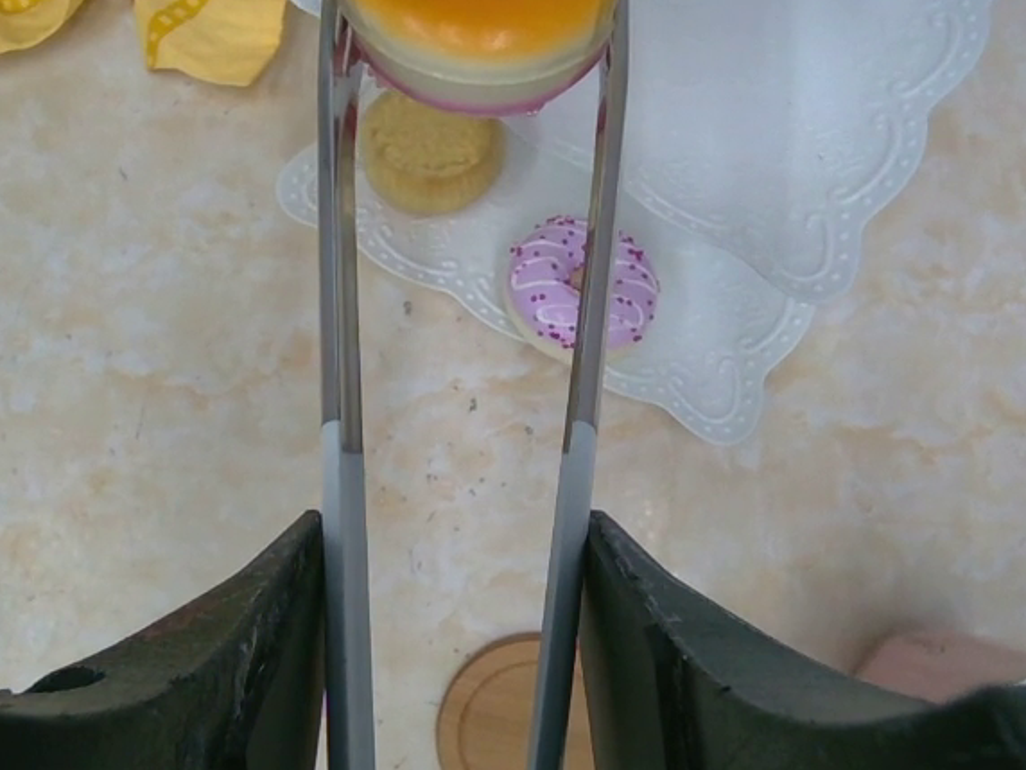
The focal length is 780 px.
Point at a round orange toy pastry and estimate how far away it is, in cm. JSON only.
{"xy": [478, 43], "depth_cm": 15.3}
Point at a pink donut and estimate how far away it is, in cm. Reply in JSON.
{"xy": [546, 275], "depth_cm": 33.1}
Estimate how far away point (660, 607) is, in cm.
9.5
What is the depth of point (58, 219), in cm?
38.0
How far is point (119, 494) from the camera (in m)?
0.37
